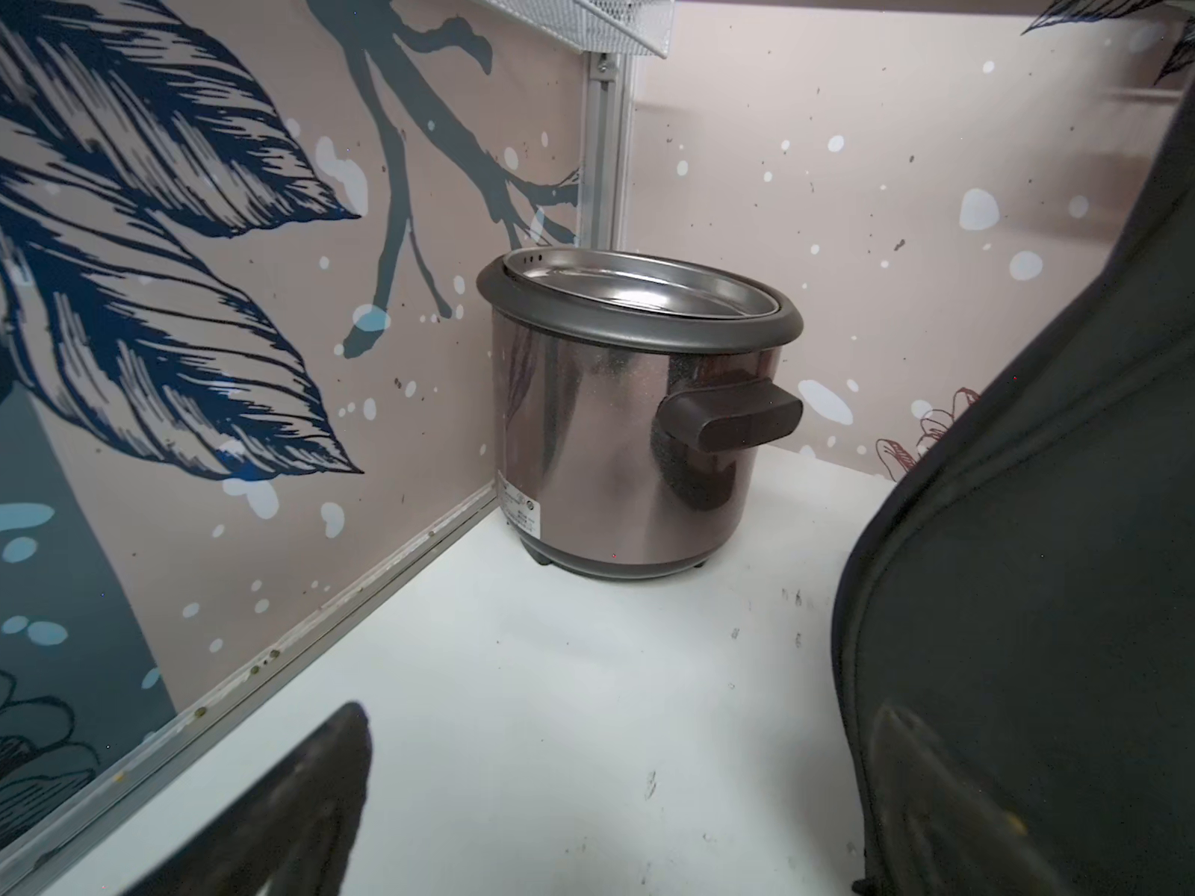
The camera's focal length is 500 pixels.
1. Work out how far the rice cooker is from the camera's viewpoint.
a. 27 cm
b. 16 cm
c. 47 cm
a
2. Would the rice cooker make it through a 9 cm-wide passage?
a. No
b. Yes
a
